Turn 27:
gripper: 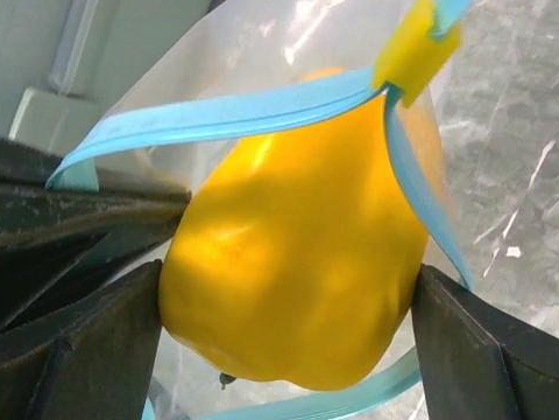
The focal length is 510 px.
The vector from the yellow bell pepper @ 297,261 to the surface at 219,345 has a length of 2.9 centimetres.
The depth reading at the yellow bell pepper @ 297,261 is 12.5 centimetres.
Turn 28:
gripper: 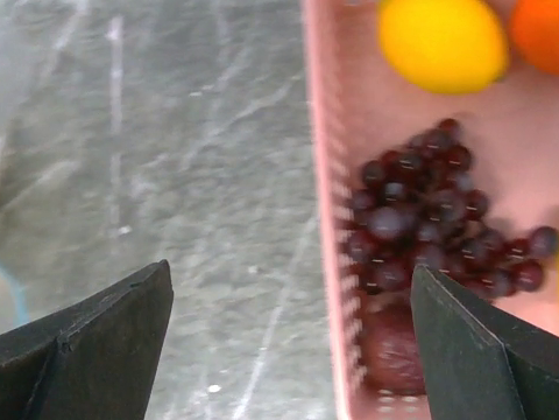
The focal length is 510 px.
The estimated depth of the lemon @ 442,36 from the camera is 29.9 centimetres.
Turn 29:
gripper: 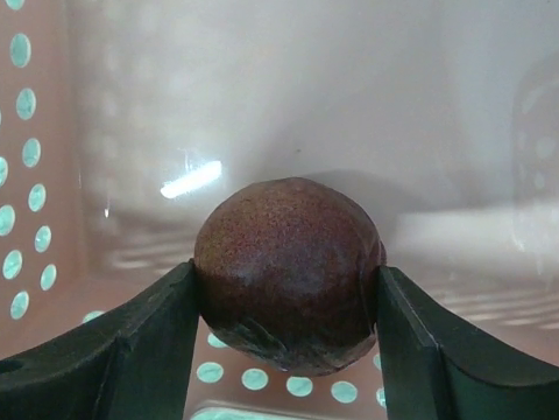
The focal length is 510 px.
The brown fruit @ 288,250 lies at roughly 13.4 centimetres from the camera.
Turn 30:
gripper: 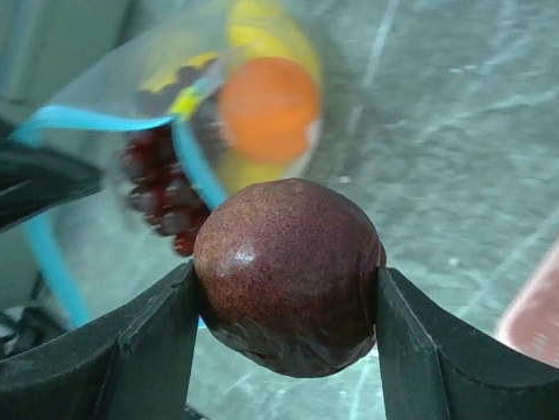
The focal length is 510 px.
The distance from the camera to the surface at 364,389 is 39.9 centimetres.
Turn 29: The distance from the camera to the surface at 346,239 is 13.7 centimetres.
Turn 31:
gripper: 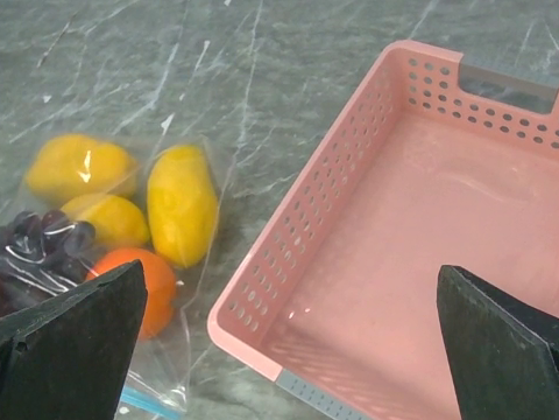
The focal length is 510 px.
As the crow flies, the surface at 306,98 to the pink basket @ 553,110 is 24.2 centimetres.
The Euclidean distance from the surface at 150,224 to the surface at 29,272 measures 10.1 centimetres.
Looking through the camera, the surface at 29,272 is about 40.3 centimetres away.
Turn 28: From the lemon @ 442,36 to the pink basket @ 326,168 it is 10.8 centimetres.
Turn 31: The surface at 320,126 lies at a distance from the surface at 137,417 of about 31.2 centimetres.
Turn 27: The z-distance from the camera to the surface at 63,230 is 12.3 centimetres.
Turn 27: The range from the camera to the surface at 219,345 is 12.8 centimetres.
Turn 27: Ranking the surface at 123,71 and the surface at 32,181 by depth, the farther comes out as the surface at 123,71.
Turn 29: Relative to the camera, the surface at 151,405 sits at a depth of 10.1 centimetres.
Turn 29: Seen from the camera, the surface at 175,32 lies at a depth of 15.4 centimetres.
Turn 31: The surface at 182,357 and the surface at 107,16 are 48.4 centimetres apart.
